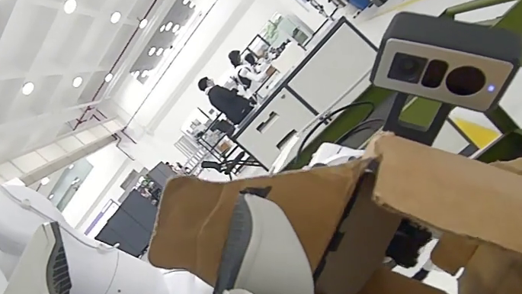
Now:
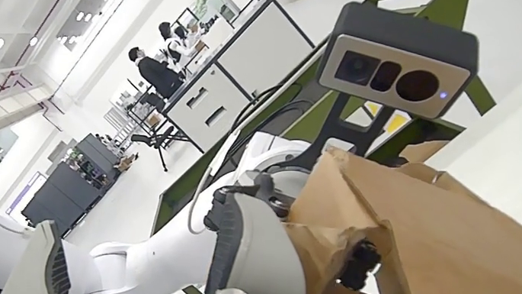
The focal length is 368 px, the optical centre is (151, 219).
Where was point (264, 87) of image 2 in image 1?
[336, 107]
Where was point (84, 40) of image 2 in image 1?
[155, 73]
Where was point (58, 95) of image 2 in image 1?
[130, 126]
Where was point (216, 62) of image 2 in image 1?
[286, 85]
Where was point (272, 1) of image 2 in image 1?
[344, 21]
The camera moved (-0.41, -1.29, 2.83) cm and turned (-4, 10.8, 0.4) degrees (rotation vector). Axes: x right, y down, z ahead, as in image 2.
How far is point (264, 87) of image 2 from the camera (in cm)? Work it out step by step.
In image 1: (336, 107)
Lens distortion: too large to triangulate
Depth ≈ 163.4 cm
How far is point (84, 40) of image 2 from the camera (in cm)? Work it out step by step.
In image 1: (155, 73)
Lens distortion: small
Without the rotation = (155, 73) rotated by (4, -10.8, -0.4) degrees = (83, 40)
Parallax in x = 83 - 84 = -1 px, too small to triangulate
Depth ≈ 590.2 cm
